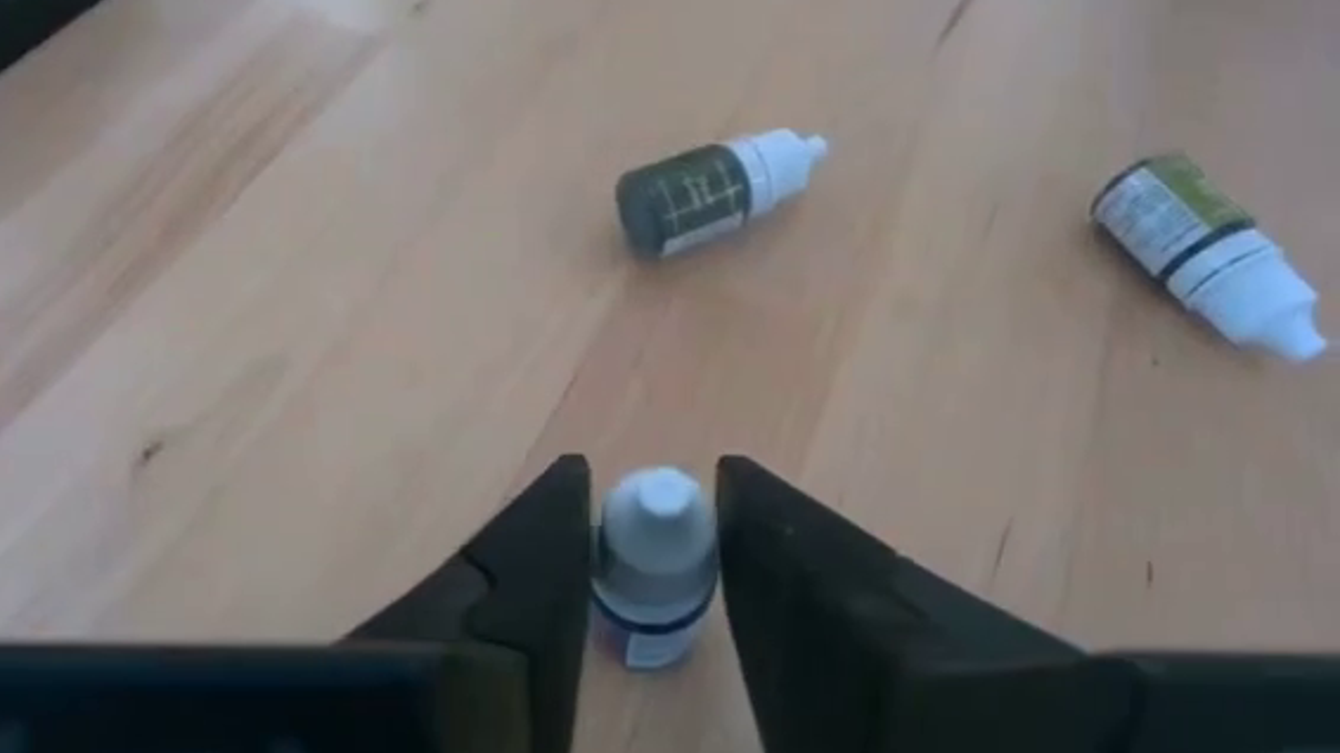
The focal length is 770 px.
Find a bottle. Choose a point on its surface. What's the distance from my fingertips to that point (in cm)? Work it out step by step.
Where the fingertips would meet: pixel (652, 513), depth: about 10.9 cm
Bottle: pixel (690, 197), depth: about 15.6 cm
Forward = object depth - fingertip depth = 15.6 - 10.9 = 4.7 cm
Right of the fingertips: about 1.2 cm
Down from the fingertips: about -5.6 cm
Total distance = sqrt(forward^2 + right^2 + down^2) = sqrt(4.7^2 + 1.2^2 + (-5.6)^2) = 7.4 cm
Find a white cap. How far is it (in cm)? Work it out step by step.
Pixel: (1258, 301)
Edges: (1226, 268), (1303, 361)
Apparent span = sqrt((1303 - 1226)^2 + (361 - 268)^2) = 121 px
Physical span: about 2.1 cm
Distance from the camera = focal length * physical span / apparent span = 770 * 2.1 / 121 = 13.4 cm
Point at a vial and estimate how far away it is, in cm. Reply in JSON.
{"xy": [659, 541], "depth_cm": 8.8}
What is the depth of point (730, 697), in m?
0.119
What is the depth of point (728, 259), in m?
0.166
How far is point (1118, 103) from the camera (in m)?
0.192
